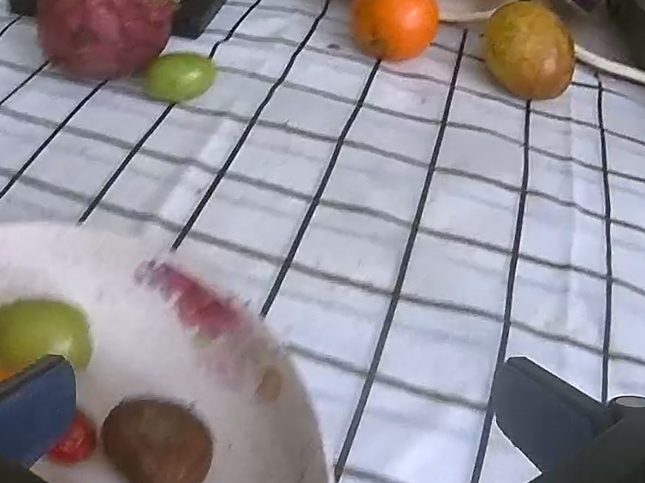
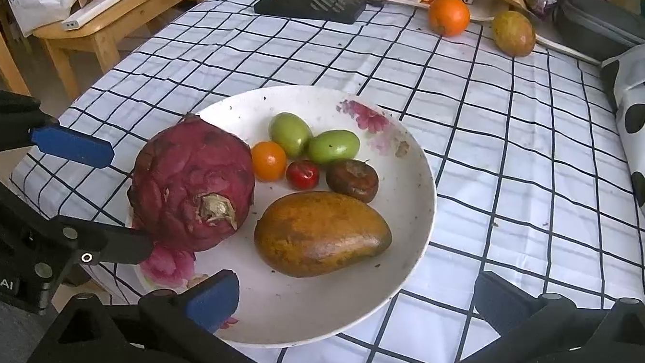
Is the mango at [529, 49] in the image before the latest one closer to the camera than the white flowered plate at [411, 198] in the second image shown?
Nope
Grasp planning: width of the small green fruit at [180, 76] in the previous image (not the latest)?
4 centimetres
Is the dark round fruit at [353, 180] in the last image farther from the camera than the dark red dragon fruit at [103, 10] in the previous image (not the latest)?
Nope
